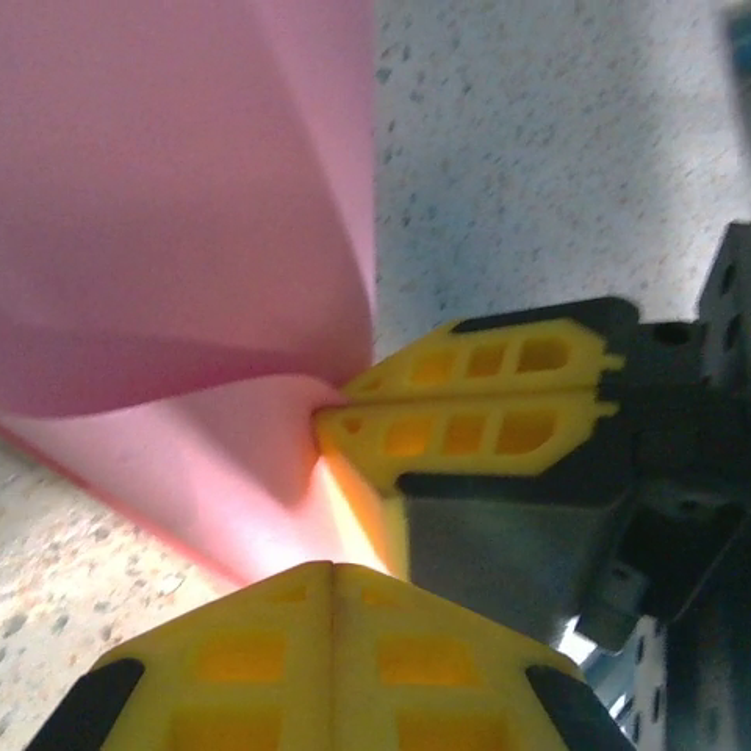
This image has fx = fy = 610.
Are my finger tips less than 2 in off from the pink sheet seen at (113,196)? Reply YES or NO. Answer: NO
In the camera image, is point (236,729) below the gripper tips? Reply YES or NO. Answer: YES
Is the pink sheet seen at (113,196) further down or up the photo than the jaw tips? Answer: up
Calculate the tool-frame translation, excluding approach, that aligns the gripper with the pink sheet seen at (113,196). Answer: 1.5 in to the left, 2.1 in up
